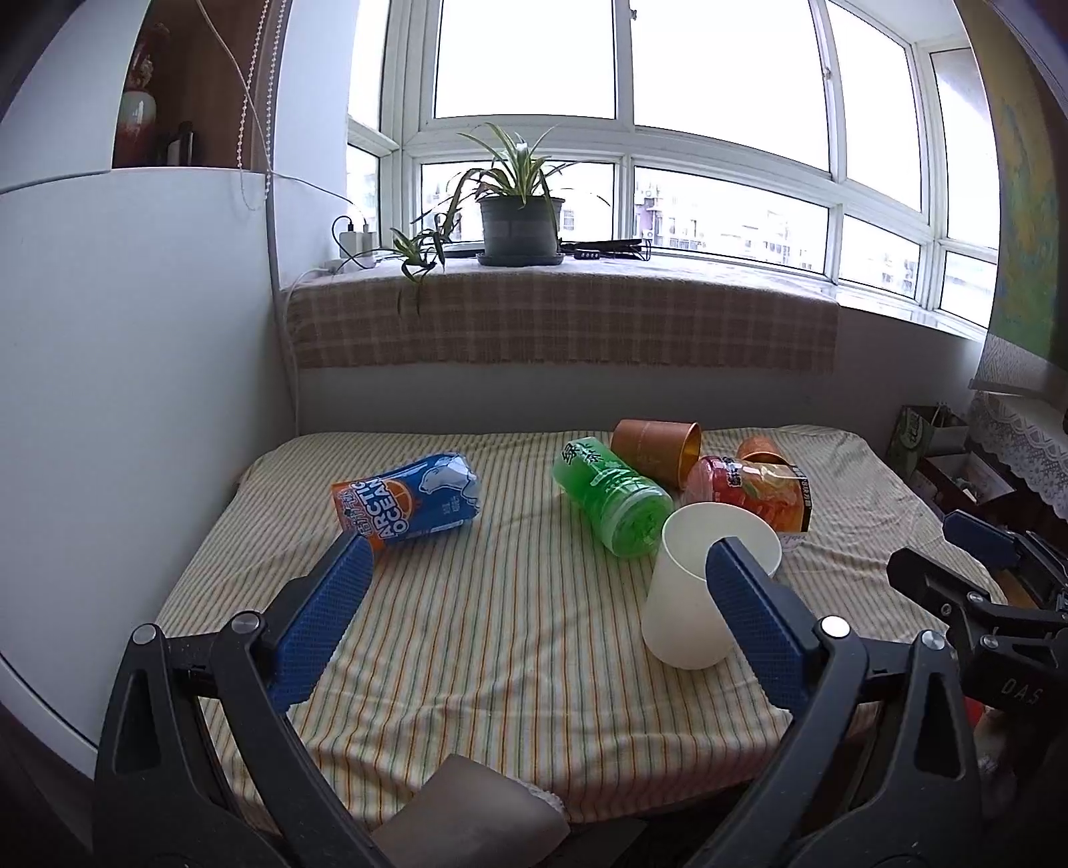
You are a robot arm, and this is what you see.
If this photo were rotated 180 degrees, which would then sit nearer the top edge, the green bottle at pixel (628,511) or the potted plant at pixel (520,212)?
The green bottle.
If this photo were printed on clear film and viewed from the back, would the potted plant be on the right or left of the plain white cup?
Right.
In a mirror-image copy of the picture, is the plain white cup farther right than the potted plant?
No.
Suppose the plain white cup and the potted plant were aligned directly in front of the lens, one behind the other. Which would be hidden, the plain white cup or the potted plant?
The potted plant.
